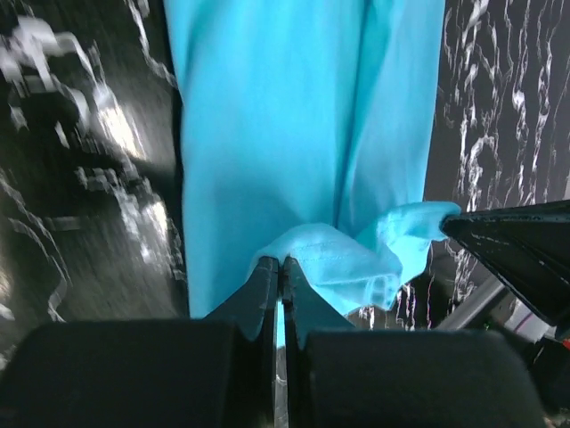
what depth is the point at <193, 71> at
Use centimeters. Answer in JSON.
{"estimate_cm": 16.7}
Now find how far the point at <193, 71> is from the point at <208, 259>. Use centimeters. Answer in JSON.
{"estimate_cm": 10.1}
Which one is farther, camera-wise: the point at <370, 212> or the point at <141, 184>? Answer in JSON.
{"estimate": "point at <370, 212>"}
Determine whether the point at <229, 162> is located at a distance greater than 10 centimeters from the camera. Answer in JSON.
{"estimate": true}
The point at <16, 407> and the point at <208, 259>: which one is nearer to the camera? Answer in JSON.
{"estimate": "point at <16, 407>"}
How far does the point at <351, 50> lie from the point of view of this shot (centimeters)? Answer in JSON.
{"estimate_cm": 22.1}
